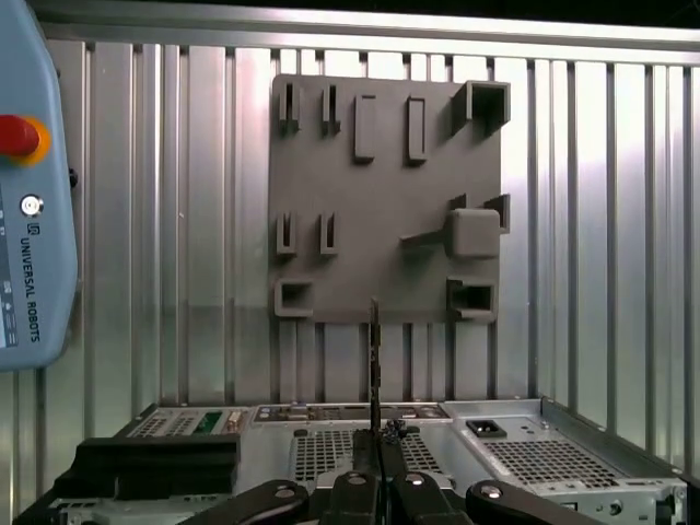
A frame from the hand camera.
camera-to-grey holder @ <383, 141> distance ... 38.5 centimeters.
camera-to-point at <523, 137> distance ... 40.3 centimeters.
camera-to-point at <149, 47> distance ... 37.3 centimeters.
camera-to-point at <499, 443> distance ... 33.1 centimeters.
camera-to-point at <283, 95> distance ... 35.4 centimeters.
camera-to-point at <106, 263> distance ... 37.2 centimeters.
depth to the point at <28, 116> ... 32.5 centimeters.
